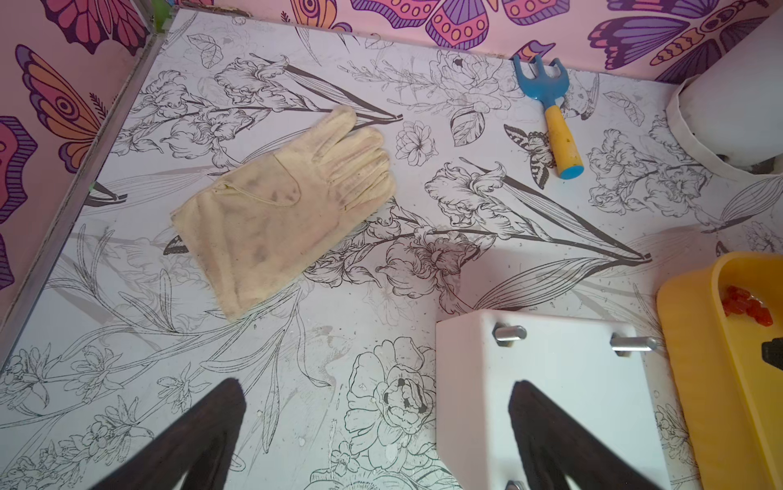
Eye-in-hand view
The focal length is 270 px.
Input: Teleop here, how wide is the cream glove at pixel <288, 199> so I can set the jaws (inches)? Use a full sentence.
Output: The real width of the cream glove at pixel <288, 199> is roughly 5.3 inches.
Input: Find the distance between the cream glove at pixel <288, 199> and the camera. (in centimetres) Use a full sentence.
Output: In this image, the depth of the cream glove at pixel <288, 199> is roughly 30.4 centimetres.
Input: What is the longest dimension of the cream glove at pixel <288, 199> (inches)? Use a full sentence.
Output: The longest measurement of the cream glove at pixel <288, 199> is around 9.3 inches.
